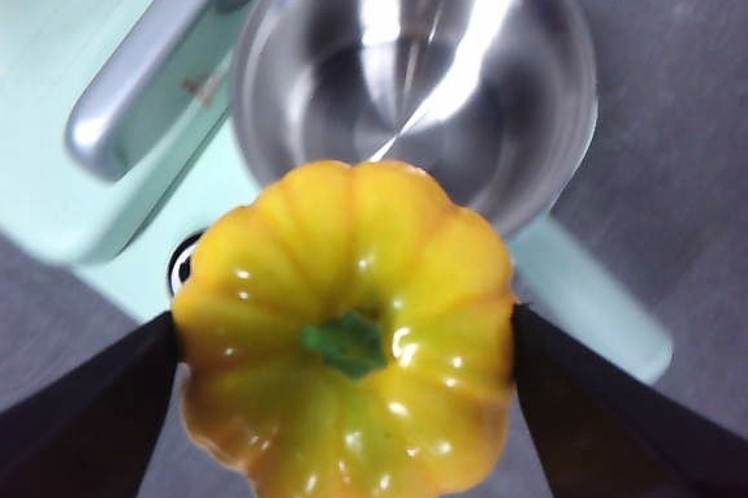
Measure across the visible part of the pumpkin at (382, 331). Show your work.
Physical span: about 6.2 cm
Edge pixels: (178, 331), (510, 331)
Apparent span = 510 - 178 = 332 px
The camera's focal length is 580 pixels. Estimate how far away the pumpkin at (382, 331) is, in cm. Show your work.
Distance = focal length * physical span / apparent span = 580 * 6.2 / 332 = 10.8 cm
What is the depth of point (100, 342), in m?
0.38
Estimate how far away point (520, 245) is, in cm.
26.3
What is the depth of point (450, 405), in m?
0.10
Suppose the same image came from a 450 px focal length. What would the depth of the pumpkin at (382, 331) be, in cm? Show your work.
Distance = focal length * physical span / apparent span = 450 * 6.2 / 332 = 8.4 cm
